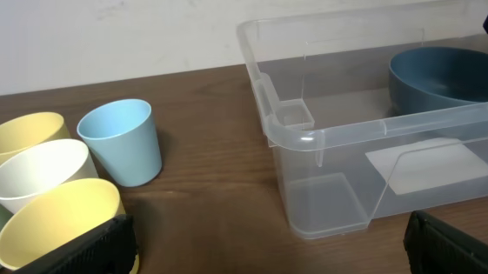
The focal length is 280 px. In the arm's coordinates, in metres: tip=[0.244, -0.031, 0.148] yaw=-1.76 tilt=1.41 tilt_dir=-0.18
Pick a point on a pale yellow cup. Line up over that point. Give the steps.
Pale yellow cup: at (35, 128)
Spot straight below the gripper: below the picture
Error right in the picture ≈ -0.266 m
Error up in the picture ≈ 0.204 m
Picture right, in the arm's axes = (cos(yaw), sin(yaw)) = (cos(-1.76), sin(-1.76)) = (-0.188, -0.982)
Picture up, in the arm's axes = (-sin(yaw), cos(yaw)) = (0.982, -0.188)
Move = error right * picture right + error up * picture up = -0.266 * (-0.188, -0.982) + 0.204 * (0.982, -0.188) = (0.250, 0.223) m
Target = tip + move = (0.244, -0.031) + (0.250, 0.223) = (0.494, 0.192) m
Distance to move = sqrt(0.250^2 + 0.223^2) = 0.335 m
Lined up before the move (within 0.02 m)? 0.335 >= 0.02, so no
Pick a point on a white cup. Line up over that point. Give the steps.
White cup: at (55, 163)
Spot straight below the gripper: below the picture
Error right in the picture ≈ -0.215 m
Error up in the picture ≈ 0.152 m
Picture right, in the arm's axes = (cos(yaw), sin(yaw)) = (cos(-1.76), sin(-1.76)) = (-0.188, -0.982)
Picture up, in the arm's axes = (-sin(yaw), cos(yaw)) = (0.982, -0.188)
Move = error right * picture right + error up * picture up = -0.215 * (-0.188, -0.982) + 0.152 * (0.982, -0.188) = (0.190, 0.183) m
Target = tip + move = (0.244, -0.031) + (0.190, 0.183) = (0.434, 0.152) m
Distance to move = sqrt(0.190^2 + 0.183^2) = 0.264 m
Lined up before the move (within 0.02 m)? 0.264 >= 0.02, so no
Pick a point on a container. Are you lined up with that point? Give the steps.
Container: at (371, 164)
Spot straight below the gripper: below the picture
Error right in the picture ≈ 0.078 m
Error up in the picture ≈ 0.096 m
Picture right, in the arm's axes = (cos(yaw), sin(yaw)) = (cos(-1.76), sin(-1.76)) = (-0.188, -0.982)
Picture up, in the arm's axes = (-sin(yaw), cos(yaw)) = (0.982, -0.188)
Move = error right * picture right + error up * picture up = 0.078 * (-0.188, -0.982) + 0.096 * (0.982, -0.188) = (0.080, -0.095) m
Target = tip + move = (0.244, -0.031) + (0.080, -0.095) = (0.324, -0.126) m
Distance to move = sqrt(0.080^2 + (-0.095)^2) = 0.124 m
Lined up (within 0.02 m)? 0.124 >= 0.02, so no
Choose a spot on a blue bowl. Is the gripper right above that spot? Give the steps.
Blue bowl: at (443, 77)
Spot straight below the gripper: below the picture
Error right in the picture ≈ 0.268 m
Error up in the picture ≈ 0.333 m
Picture right, in the arm's axes = (cos(yaw), sin(yaw)) = (cos(-1.76), sin(-1.76)) = (-0.188, -0.982)
Picture up, in the arm's axes = (-sin(yaw), cos(yaw)) = (0.982, -0.188)
Move = error right * picture right + error up * picture up = 0.268 * (-0.188, -0.982) + 0.333 * (0.982, -0.188) = (0.277, -0.326) m
Target = tip + move = (0.244, -0.031) + (0.277, -0.326) = (0.521, -0.357) m
Distance to move = sqrt(0.277^2 + (-0.326)^2) = 0.428 m
Lined up (within 0.02 m)? 0.428 >= 0.02, so no
